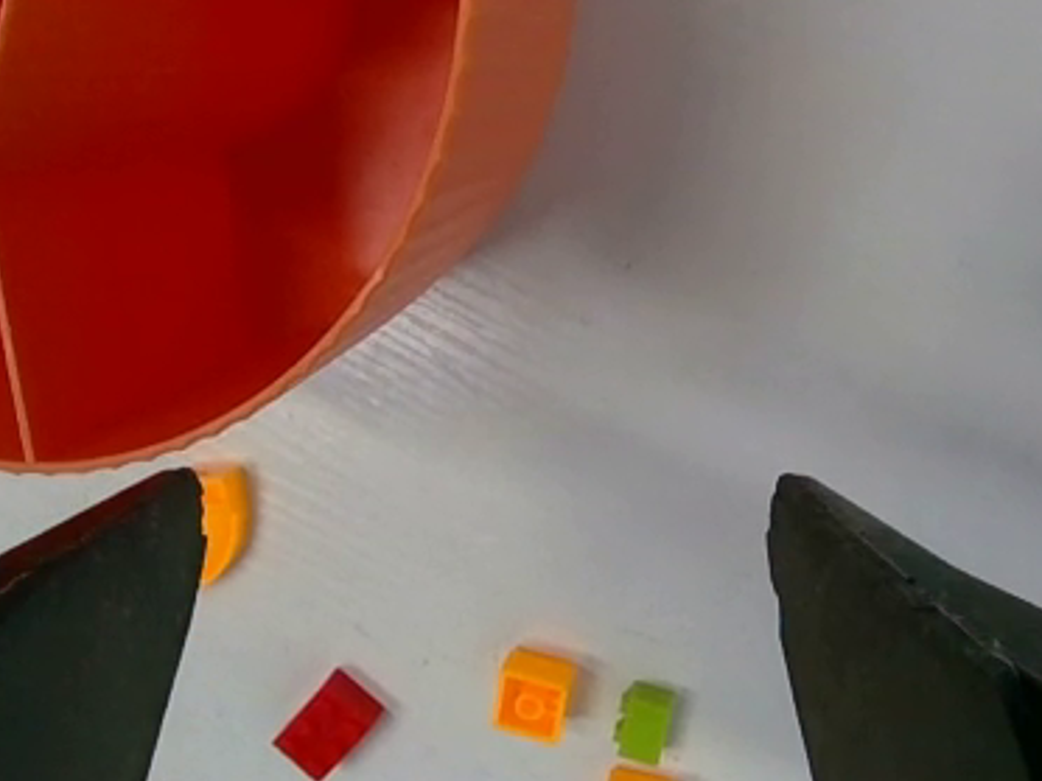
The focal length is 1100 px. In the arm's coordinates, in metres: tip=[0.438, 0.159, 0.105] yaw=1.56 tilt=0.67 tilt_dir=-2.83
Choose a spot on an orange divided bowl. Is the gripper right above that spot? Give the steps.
Orange divided bowl: pixel (85, 46)
Where the gripper would land: (605, 347)
Gap right in the picture ~ -0.044 m
Gap up in the picture ~ 0.060 m
Picture right, in the arm's axes = (cos(yaw), sin(yaw)) = (cos(1.56), sin(1.56)) = (0.011, 1.000)
Picture up, in the arm's axes = (-sin(yaw), cos(yaw)) = (-1.000, 0.011)
Move = gap right * picture right + gap up * picture up = -0.044 * (0.011, 1.000) + 0.060 * (-1.000, 0.011) = (-0.060, -0.043) m
Goal = tip + move = (0.438, 0.159) + (-0.060, -0.043) = (0.378, 0.116) m
Length of the move = sqrt((-0.060)**2 + (-0.043)**2) = 0.074 m
Lined up (within 0.02 m)? 0.074 >= 0.02, so no
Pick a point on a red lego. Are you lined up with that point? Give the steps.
Red lego: pixel (334, 723)
Where the gripper would land: (605, 347)
Gap right in the picture ~ -0.064 m
Gap up in the picture ~ -0.096 m
Picture right, in the arm's axes = (cos(yaw), sin(yaw)) = (cos(1.56), sin(1.56)) = (0.011, 1.000)
Picture up, in the arm's axes = (-sin(yaw), cos(yaw)) = (-1.000, 0.011)
Move = gap right * picture right + gap up * picture up = -0.064 * (0.011, 1.000) + (-0.096) * (-1.000, 0.011) = (0.095, -0.065) m
Goal = tip + move = (0.438, 0.159) + (0.095, -0.065) = (0.533, 0.094) m
Length of the move = sqrt(0.095**2 + (-0.065)**2) = 0.115 m
Lined up (within 0.02 m)? 0.115 >= 0.02, so no
